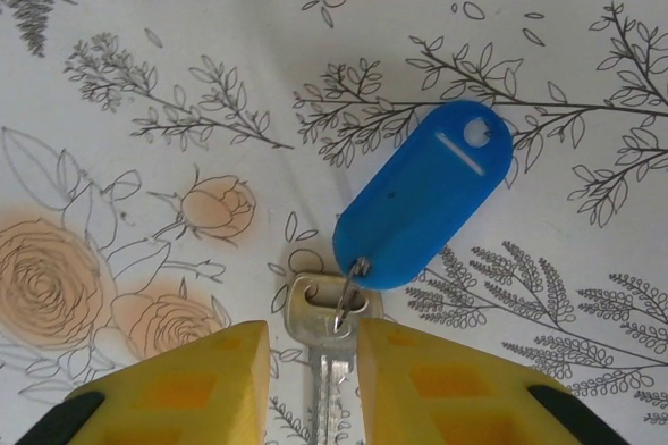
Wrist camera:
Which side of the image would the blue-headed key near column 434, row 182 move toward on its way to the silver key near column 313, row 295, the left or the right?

left

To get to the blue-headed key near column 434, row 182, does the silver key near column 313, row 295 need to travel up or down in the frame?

up

